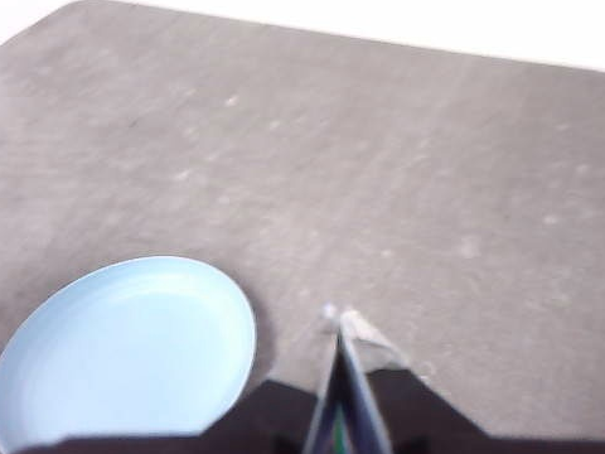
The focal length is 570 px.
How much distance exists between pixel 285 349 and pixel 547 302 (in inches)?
8.66

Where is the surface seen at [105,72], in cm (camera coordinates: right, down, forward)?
(-27.1, -21.3, 80.3)

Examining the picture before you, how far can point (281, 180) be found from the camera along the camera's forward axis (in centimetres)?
60.6

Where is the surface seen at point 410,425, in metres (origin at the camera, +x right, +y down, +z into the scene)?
(0.016, 0.029, 0.082)

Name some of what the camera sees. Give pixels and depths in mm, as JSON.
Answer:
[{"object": "plate", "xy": [122, 357], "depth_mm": 474}]

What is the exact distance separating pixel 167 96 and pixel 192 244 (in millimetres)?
271

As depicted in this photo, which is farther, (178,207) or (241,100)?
(241,100)

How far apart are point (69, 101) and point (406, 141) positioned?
0.444 m

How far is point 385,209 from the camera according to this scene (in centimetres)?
55.7

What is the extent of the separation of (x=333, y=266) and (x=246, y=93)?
12.30 inches

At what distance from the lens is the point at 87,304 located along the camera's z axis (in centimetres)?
50.9

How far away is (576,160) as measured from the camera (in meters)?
0.571

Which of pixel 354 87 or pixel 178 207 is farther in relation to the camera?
pixel 354 87

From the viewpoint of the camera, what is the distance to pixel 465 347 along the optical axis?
0.443 metres

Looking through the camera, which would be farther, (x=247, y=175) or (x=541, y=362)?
(x=247, y=175)

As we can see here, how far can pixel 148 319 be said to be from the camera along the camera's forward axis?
497mm

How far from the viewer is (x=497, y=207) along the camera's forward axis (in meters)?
0.541

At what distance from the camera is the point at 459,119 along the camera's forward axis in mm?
644
